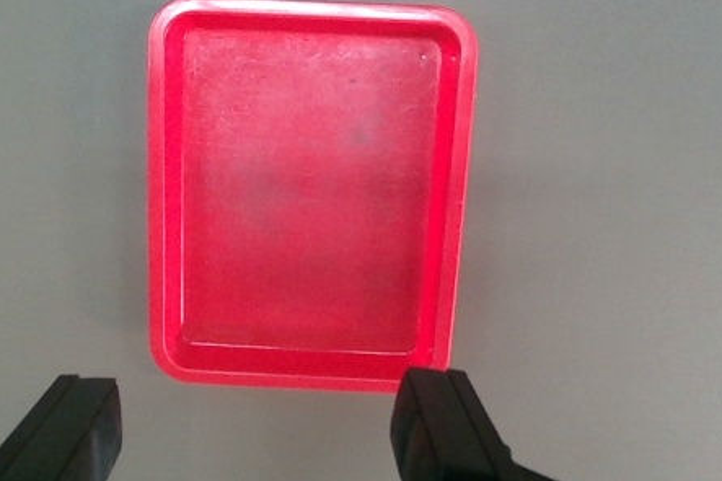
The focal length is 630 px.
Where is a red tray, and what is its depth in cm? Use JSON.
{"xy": [310, 124], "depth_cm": 54.6}
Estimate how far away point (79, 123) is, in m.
0.553
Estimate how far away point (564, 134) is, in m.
0.543
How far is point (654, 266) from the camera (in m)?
0.563
